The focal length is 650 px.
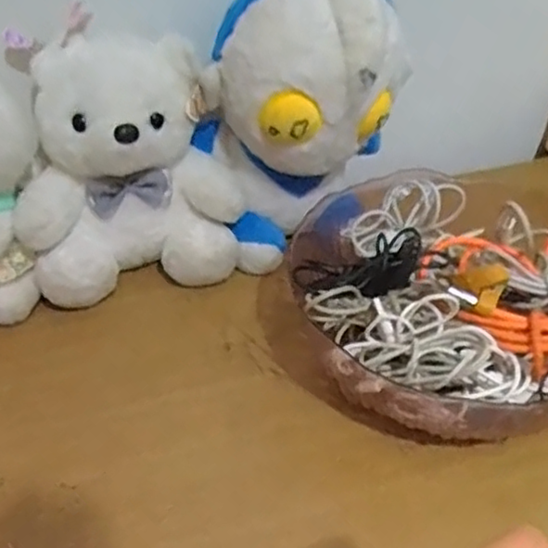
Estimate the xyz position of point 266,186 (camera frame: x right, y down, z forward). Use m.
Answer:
(-0.007, -0.074, 0.570)

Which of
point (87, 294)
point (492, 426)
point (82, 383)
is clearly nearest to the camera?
point (492, 426)

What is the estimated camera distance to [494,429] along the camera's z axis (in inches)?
16.85

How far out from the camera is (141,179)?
519 mm

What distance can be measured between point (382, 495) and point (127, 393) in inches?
7.92

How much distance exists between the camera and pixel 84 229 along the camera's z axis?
0.528 m

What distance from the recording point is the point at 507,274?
0.443 meters

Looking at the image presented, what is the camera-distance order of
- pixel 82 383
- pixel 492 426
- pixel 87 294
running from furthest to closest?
pixel 87 294
pixel 82 383
pixel 492 426

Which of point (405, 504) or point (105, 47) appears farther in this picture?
point (105, 47)

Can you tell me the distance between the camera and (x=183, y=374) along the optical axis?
50.5cm

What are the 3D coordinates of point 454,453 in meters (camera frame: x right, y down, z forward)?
(0.128, 0.128, 0.463)

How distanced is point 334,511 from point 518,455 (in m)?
0.142

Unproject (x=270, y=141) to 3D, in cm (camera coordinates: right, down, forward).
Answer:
(-0.3, -10.2, 51.3)

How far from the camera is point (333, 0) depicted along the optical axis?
47.6 centimetres

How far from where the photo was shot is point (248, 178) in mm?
563

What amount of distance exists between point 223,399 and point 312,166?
0.650 ft

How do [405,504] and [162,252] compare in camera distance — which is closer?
[405,504]

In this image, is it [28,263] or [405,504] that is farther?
[28,263]

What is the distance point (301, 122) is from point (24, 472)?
1.051 ft

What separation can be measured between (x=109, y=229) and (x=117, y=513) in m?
0.233

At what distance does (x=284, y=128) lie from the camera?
0.497 metres

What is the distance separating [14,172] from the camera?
49.1cm

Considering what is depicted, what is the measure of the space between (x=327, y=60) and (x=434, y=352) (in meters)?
0.217
